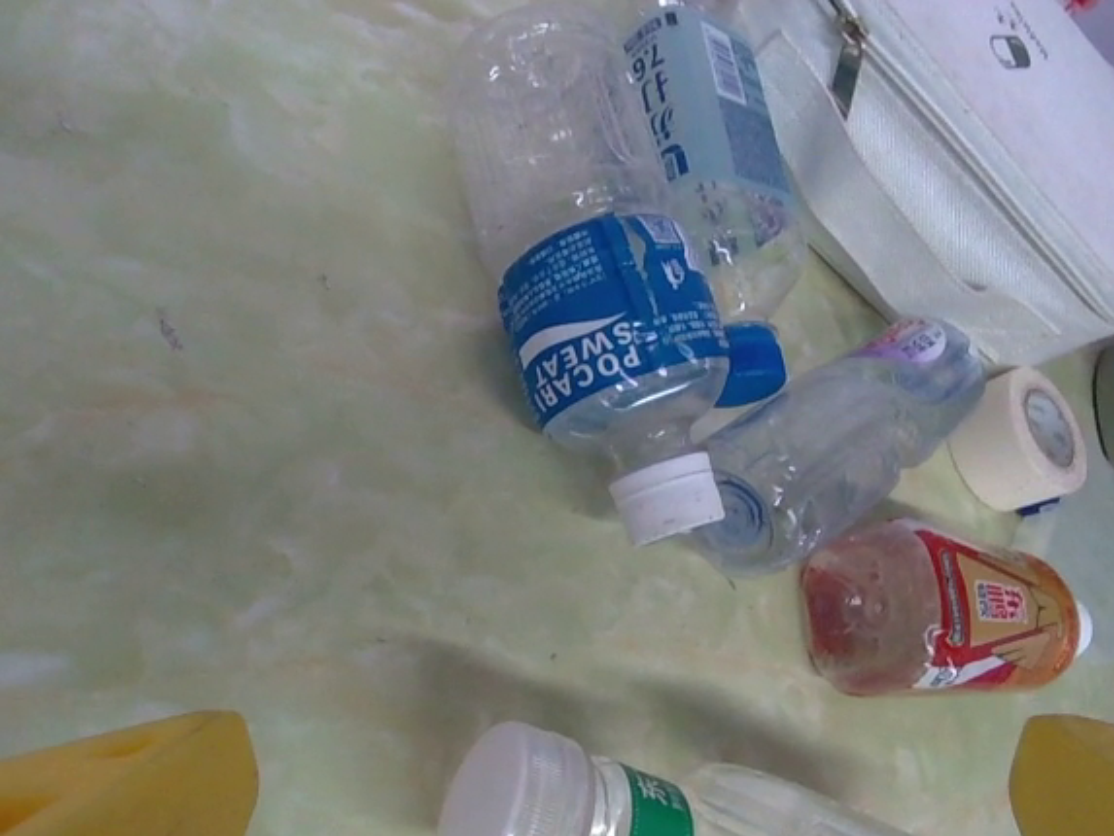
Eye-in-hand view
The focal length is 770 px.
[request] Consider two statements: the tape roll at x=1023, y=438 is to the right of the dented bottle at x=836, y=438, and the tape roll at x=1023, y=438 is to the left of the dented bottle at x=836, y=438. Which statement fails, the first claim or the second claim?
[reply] The second claim.
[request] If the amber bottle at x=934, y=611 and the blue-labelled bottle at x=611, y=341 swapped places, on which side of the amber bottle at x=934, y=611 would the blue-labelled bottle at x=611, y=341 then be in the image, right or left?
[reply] Right.
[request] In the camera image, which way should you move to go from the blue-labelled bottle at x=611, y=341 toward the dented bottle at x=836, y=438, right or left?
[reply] Right.
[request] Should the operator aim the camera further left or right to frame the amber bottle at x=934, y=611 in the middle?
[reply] Right.
